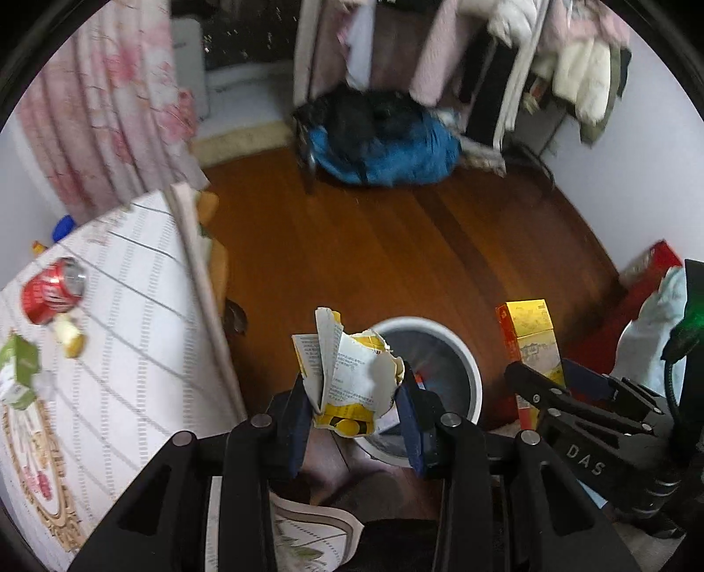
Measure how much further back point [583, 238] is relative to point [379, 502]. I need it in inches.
27 inches
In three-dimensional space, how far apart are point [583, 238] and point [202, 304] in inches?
71 inches
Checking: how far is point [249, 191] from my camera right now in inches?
35 inches
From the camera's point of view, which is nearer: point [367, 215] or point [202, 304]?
Point [202, 304]
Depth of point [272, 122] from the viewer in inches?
45 inches
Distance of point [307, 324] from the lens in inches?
27 inches
